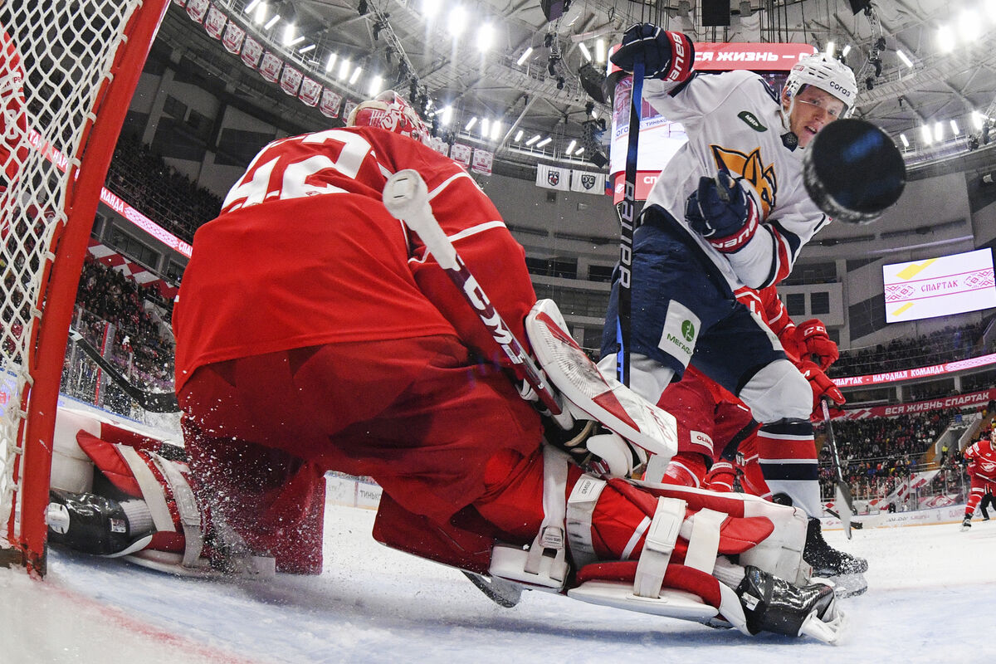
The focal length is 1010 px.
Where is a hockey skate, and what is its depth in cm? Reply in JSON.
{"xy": [833, 563], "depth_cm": 319.4}
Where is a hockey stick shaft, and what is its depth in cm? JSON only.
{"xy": [627, 231], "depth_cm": 337.6}
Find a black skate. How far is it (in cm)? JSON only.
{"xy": [788, 607], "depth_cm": 214.1}
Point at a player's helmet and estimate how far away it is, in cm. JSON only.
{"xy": [390, 116], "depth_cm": 280.1}
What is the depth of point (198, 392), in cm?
226.0
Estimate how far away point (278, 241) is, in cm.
220.4
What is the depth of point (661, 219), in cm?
349.3
